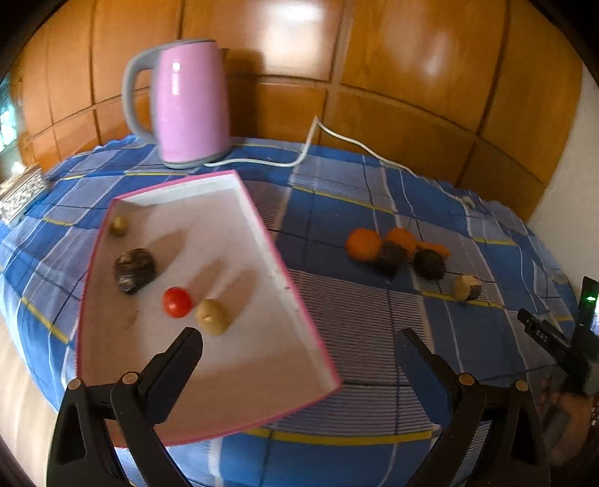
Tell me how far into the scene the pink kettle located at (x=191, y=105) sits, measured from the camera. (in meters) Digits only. 0.286
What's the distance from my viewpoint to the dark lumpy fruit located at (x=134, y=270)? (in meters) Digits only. 0.174
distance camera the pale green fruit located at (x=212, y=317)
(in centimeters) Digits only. 15.7
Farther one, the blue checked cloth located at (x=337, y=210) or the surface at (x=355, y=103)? surface at (x=355, y=103)
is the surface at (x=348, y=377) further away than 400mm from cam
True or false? false
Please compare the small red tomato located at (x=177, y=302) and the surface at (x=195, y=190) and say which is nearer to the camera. small red tomato located at (x=177, y=302)
